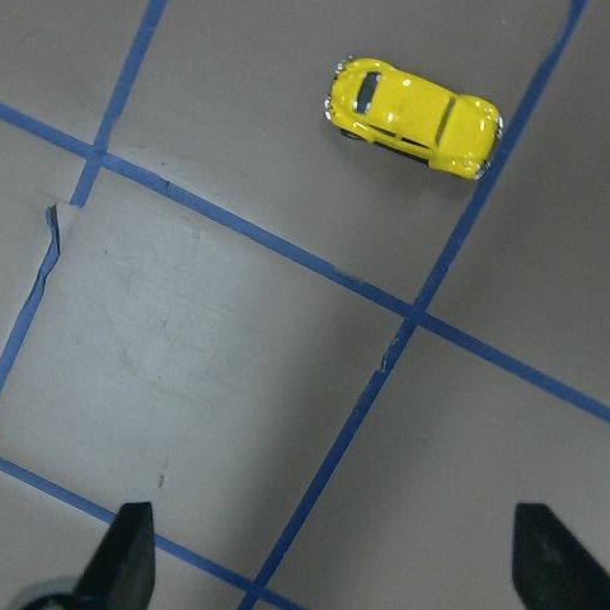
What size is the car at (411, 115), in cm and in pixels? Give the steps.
Physical size ≈ 10.6 cm
Edge pixels: (331, 86), (494, 146)
Size in the image = √((494 - 331)² + (146 - 86)²) = 174 px
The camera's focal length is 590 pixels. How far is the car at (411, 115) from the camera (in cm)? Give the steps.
Distance from the camera = focal length × physical size / size in the image = 590 × 10.6 / 174 = 35.9 cm
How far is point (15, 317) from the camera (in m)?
0.413
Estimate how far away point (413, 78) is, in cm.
35.7
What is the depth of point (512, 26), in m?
0.371
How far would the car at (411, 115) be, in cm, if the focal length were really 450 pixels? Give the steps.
Distance from the camera = focal length × physical size / size in the image = 450 × 10.6 / 174 = 27.4 cm
